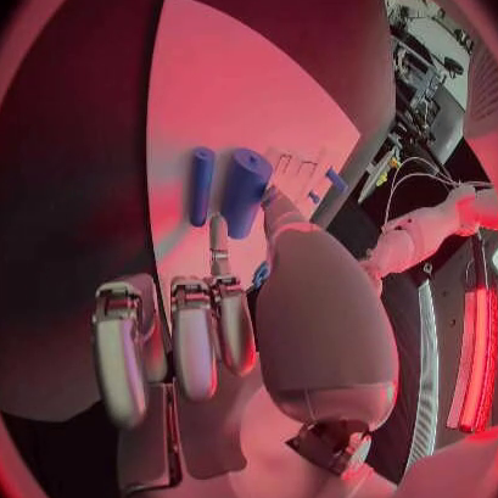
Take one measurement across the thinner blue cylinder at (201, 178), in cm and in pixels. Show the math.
True span ≈ 4.8 cm
Edges: (199, 225), (204, 148)
Span in the image = √((204 − 199)² + (225 − 148)²) = 77 px
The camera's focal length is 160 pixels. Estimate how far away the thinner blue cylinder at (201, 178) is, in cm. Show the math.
Depth = focal length × true span ÷ span in the image = 160 × 4.8 ÷ 77 = 10.0 cm
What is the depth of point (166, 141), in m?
0.078
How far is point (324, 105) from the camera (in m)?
0.143
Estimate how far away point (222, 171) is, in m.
0.124
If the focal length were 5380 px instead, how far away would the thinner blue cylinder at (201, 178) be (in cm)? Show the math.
Depth = focal length × true span ÷ span in the image = 5380 × 4.8 ÷ 77 = 335.4 cm
